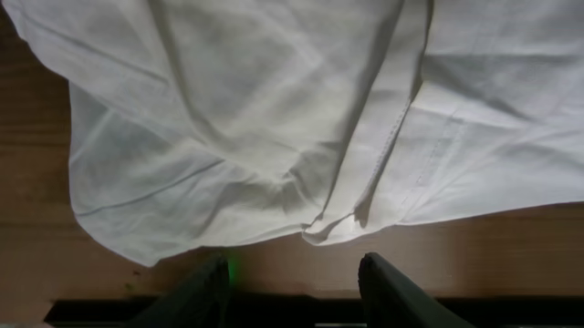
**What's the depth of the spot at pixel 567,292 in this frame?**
~9.6 in

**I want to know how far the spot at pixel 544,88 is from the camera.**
~5.3 in

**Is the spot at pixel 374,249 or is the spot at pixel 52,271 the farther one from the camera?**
the spot at pixel 52,271

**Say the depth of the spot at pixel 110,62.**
~5.0 in

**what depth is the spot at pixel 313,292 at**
~10.9 in

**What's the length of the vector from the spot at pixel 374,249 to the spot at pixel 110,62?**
~8.0 in

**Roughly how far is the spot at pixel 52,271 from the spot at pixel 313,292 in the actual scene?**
~10.1 in

